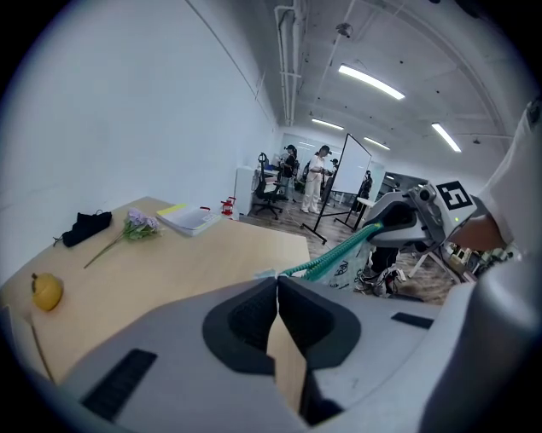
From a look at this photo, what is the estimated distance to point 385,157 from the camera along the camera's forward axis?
3.81 m

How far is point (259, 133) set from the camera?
2.65 meters

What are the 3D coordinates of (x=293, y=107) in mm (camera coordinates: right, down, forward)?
(630, -3165, 3034)

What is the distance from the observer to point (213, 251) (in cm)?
41.0

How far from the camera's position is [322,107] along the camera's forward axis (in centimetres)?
358.9

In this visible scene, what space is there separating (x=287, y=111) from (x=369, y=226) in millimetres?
4646

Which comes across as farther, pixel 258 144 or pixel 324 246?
pixel 258 144

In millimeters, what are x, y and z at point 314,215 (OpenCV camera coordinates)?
(1090, -31, 3119)

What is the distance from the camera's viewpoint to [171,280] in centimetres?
27.2

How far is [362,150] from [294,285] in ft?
8.74

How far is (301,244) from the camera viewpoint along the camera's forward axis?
0.56 metres

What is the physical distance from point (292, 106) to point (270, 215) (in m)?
3.19

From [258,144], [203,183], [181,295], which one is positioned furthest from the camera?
[258,144]

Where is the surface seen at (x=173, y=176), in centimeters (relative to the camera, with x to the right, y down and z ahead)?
(-76.5, -31.7, 85.0)

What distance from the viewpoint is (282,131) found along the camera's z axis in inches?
167.79

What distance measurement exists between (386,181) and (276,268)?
6.00m

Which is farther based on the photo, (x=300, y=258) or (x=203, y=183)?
(x=203, y=183)

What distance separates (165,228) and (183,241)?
0.13 m

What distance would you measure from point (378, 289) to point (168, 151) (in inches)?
96.78

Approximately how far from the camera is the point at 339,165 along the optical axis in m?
1.68

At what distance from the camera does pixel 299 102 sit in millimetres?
3614

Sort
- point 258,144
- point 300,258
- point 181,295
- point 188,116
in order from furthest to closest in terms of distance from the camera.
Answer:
point 258,144, point 188,116, point 300,258, point 181,295

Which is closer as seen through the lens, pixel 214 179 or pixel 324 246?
pixel 214 179
